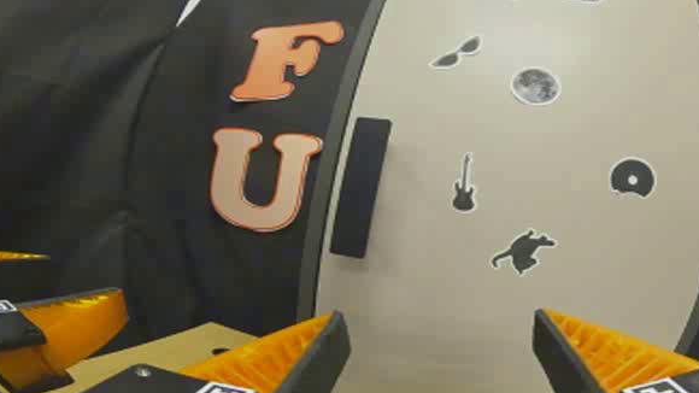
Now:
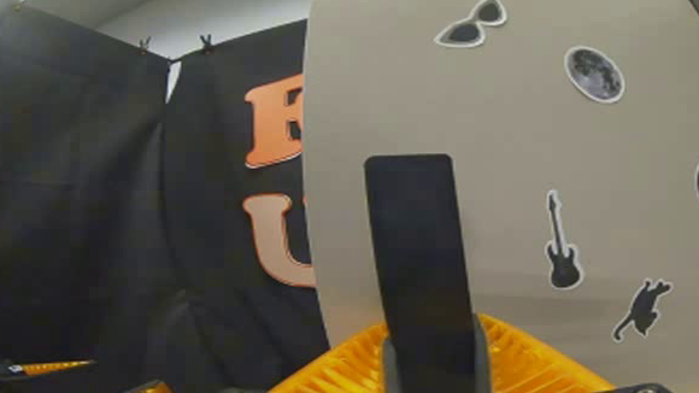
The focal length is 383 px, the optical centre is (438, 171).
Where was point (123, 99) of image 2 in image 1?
[137, 15]
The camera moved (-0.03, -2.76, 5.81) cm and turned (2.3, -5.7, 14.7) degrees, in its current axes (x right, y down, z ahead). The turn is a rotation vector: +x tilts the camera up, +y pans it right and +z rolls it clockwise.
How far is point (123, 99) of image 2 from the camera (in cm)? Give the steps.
Match in image 1: (137, 15)
Lens distortion: too large to triangulate
Estimated depth ≈ 76.5 cm
